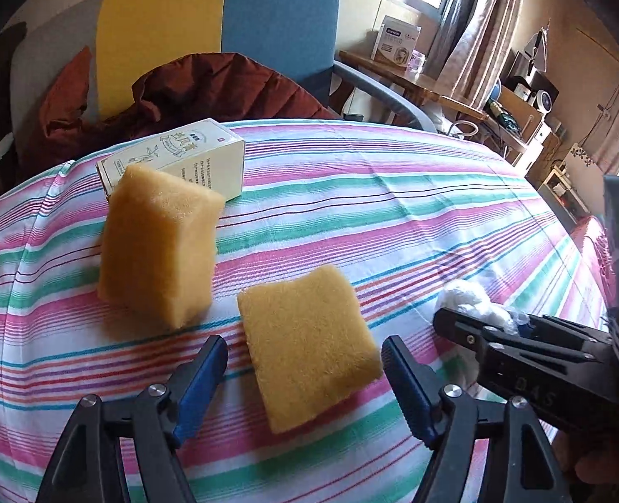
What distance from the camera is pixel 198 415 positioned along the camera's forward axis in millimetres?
71

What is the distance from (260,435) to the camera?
96mm

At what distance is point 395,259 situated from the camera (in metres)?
0.18

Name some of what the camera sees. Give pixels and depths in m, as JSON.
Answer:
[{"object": "wooden shelf", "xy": [414, 82], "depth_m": 0.680}, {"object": "bag", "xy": [472, 302], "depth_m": 0.138}, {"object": "dark red jacket", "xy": [210, 90], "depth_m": 0.342}, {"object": "cream carton", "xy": [185, 157], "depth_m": 0.135}]

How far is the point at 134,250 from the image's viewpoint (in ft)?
0.31

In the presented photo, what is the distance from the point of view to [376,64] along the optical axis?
0.76 meters

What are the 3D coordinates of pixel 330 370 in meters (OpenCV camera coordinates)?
(0.009, 0.048, 0.096)

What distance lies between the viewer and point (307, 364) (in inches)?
3.79

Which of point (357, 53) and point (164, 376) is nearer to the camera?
point (164, 376)

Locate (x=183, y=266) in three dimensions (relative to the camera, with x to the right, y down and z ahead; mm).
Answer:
(-54, 6, 101)

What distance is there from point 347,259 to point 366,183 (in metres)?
0.10

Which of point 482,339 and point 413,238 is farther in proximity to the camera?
point 413,238

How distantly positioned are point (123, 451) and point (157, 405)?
0.07 meters

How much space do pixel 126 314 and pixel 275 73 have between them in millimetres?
431

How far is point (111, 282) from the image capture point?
9.9 cm

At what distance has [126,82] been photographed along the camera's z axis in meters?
0.46

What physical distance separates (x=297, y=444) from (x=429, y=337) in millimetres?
106

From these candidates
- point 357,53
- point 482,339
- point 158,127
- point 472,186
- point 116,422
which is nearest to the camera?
point 116,422
